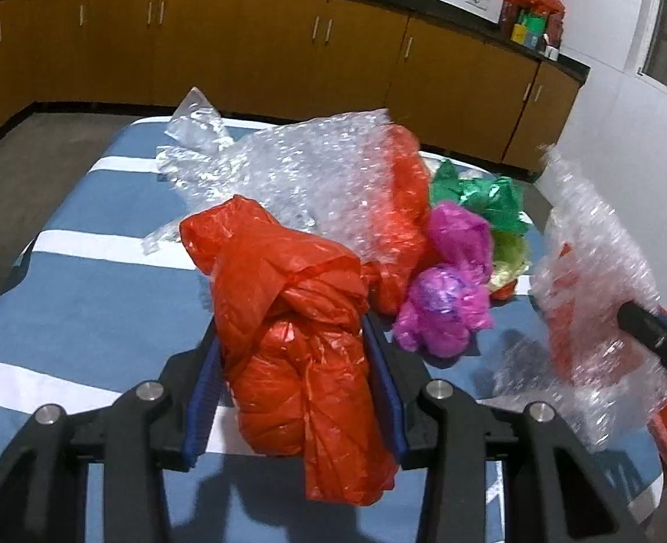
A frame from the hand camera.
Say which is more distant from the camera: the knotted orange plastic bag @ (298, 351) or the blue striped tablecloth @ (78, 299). blue striped tablecloth
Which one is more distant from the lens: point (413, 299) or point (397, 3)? point (397, 3)
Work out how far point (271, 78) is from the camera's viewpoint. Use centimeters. 144.8
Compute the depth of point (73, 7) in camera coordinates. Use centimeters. 98.4
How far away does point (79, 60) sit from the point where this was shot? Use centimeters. 118.3
